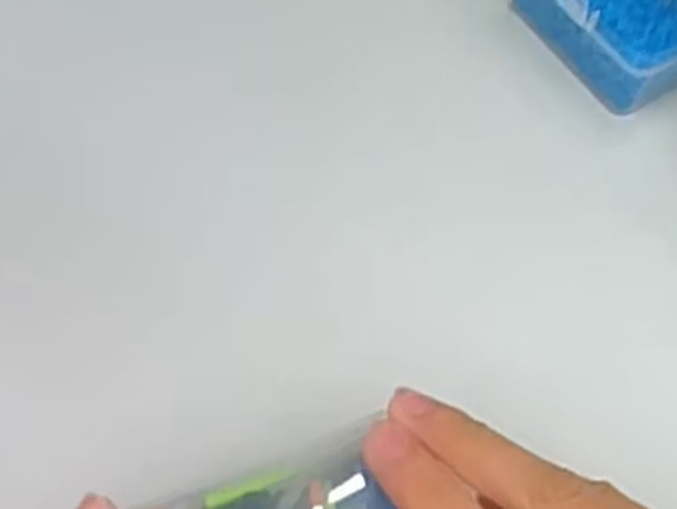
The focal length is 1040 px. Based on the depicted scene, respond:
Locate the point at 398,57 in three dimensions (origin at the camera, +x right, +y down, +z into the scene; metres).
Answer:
(0.025, -0.082, 0.423)

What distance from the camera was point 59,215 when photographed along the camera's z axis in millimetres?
407

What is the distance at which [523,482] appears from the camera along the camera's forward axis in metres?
0.26

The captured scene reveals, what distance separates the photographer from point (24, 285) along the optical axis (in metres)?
0.40

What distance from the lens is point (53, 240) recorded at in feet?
1.33

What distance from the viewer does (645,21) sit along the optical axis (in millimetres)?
380

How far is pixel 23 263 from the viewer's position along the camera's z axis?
402 mm

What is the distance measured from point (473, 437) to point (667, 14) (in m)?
0.20

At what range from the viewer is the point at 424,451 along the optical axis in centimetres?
27.6

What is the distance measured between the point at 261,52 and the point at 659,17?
0.16 metres

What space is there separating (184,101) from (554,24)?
0.15m

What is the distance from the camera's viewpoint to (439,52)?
0.42m

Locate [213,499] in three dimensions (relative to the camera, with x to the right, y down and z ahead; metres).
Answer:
(-0.033, 0.065, 0.285)

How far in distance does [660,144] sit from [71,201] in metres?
0.23

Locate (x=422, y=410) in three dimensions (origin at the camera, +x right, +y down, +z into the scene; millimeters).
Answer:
(23, 42, 283)

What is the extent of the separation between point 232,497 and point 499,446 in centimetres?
7.3

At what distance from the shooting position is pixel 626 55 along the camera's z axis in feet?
1.21
